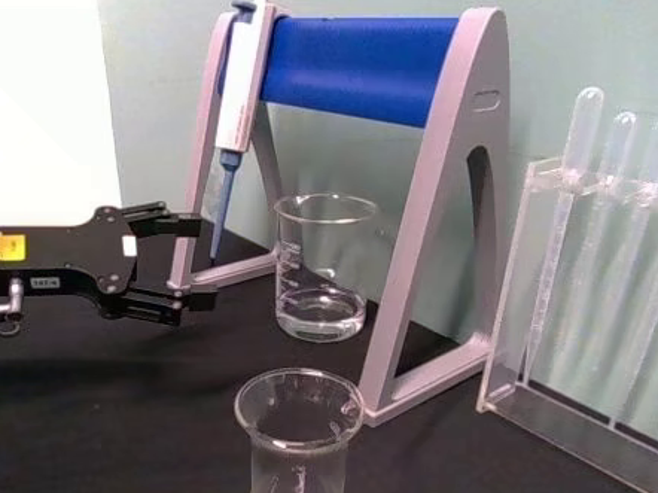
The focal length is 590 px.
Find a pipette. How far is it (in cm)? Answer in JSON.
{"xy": [587, 112], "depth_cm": 34.1}
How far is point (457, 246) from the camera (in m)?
0.52
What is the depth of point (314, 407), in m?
0.22
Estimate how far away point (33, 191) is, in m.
1.06
